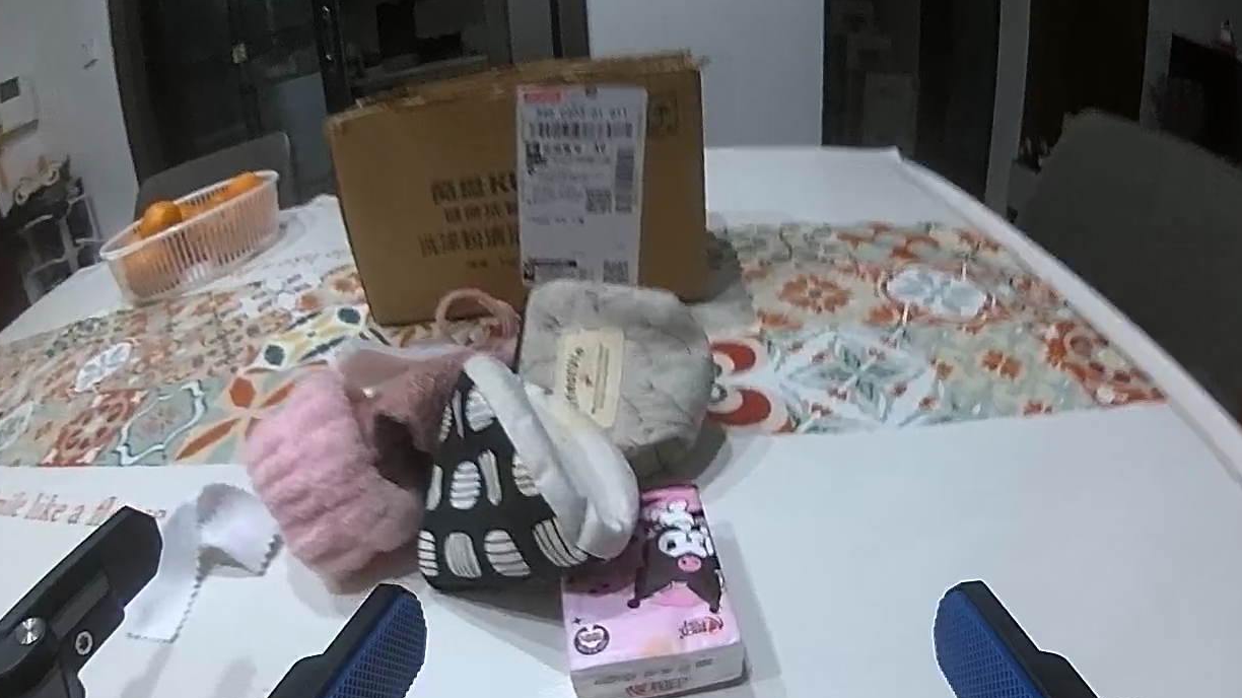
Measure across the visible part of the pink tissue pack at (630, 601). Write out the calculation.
Actual size ≈ 5.1 cm
Opposite edges: (563, 618), (725, 579)
Apparent size = √((725 - 563)² + (618 - 579)²) = 167 px
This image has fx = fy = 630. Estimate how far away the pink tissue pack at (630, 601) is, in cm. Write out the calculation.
Depth = focal length · actual size / apparent size = 630 · 5.1 / 167 = 19.2 cm
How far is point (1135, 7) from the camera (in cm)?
175.3
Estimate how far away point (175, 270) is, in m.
0.512
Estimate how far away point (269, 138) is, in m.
0.771
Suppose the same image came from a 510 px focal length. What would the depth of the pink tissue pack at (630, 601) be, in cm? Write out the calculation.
Depth = focal length · actual size / apparent size = 510 · 5.1 / 167 = 15.6 cm
